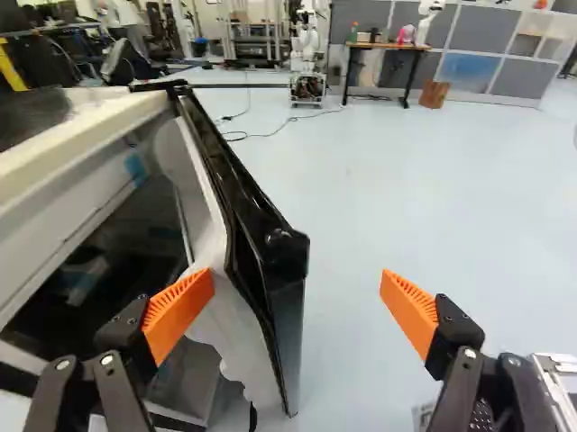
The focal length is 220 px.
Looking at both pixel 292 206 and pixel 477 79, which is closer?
pixel 292 206

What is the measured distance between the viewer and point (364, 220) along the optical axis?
1.339 m

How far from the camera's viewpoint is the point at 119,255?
1.970ft

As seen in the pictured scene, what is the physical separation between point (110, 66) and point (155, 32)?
3003 mm

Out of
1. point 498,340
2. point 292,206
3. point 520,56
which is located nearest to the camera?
point 498,340

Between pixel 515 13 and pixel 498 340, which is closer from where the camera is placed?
pixel 498 340

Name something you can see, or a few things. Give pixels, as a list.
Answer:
- door [286,338]

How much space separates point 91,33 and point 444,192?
6.785m

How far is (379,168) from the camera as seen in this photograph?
1.811 metres

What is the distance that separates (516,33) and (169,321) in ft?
15.508

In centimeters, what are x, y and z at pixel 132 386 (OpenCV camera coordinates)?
(-6.8, 6.6, 8.6)

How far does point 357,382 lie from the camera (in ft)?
2.399

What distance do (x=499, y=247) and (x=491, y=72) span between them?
3394 millimetres

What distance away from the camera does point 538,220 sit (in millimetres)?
1371

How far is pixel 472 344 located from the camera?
10.6 centimetres

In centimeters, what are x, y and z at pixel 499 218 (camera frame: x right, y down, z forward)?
(131.6, -4.6, 138.6)

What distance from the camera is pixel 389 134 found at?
93.07 inches

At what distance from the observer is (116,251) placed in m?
0.600
